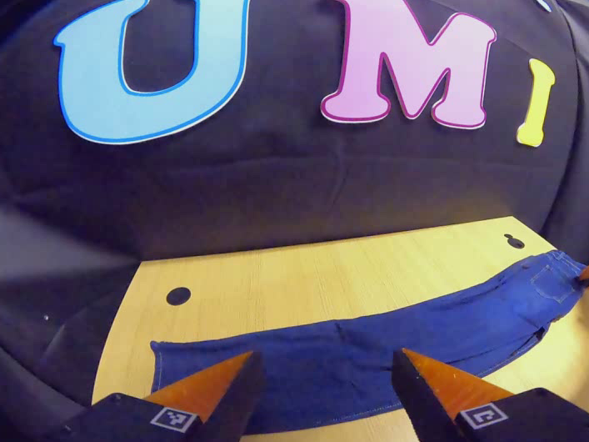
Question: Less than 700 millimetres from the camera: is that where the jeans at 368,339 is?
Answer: yes

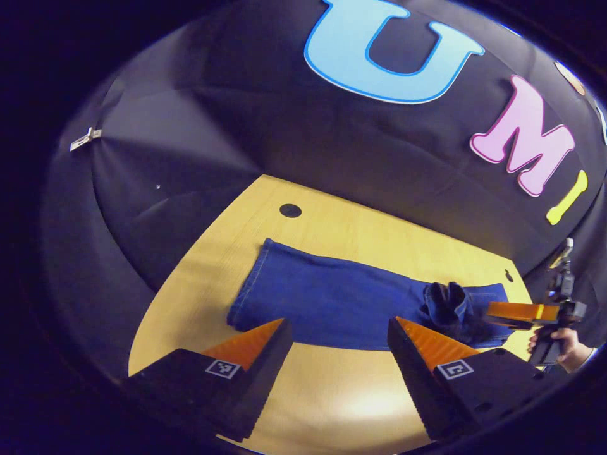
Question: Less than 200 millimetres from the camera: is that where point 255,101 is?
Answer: no

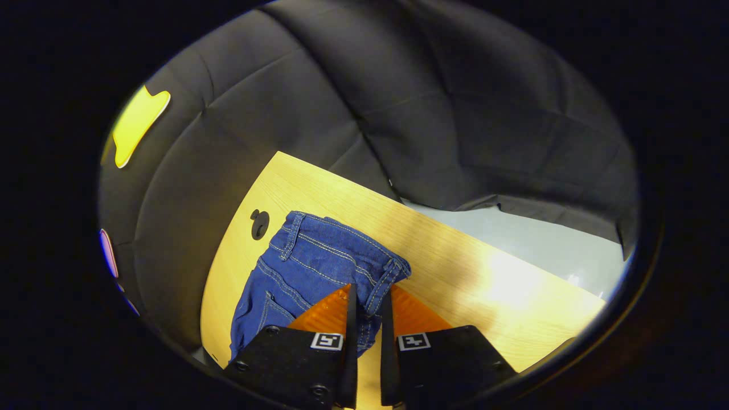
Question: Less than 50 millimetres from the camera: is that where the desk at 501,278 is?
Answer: no

